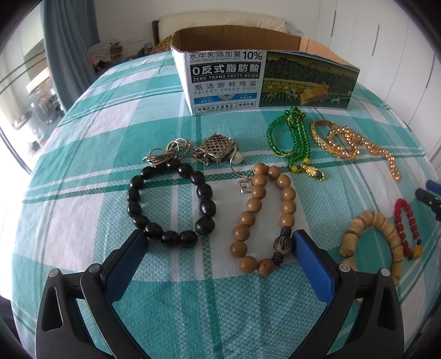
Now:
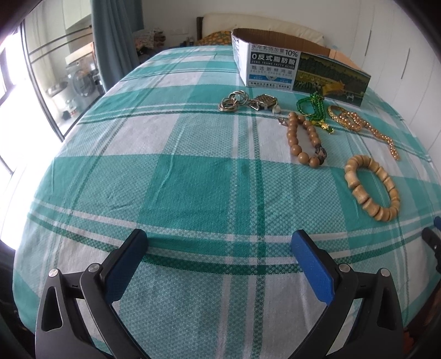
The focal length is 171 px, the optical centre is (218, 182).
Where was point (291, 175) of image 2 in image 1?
[258, 294]
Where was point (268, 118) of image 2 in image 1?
[224, 179]
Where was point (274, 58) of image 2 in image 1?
[227, 67]
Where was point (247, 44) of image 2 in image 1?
[183, 55]
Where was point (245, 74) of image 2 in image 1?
[188, 99]
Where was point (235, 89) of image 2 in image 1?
[177, 126]
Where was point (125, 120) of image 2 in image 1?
[54, 205]
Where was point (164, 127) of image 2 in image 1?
[89, 223]
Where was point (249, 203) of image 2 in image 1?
[203, 344]
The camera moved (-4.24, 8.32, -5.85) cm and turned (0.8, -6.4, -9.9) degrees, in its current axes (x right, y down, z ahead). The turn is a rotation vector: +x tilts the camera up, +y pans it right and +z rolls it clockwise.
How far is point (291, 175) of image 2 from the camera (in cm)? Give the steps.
In image 1: (258, 294)
Lens distortion: too large to triangulate
Estimated depth ≈ 14.3 cm
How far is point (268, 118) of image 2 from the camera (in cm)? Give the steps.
In image 1: (224, 179)
Lens distortion: too large to triangulate
Estimated depth ≈ 19.7 cm
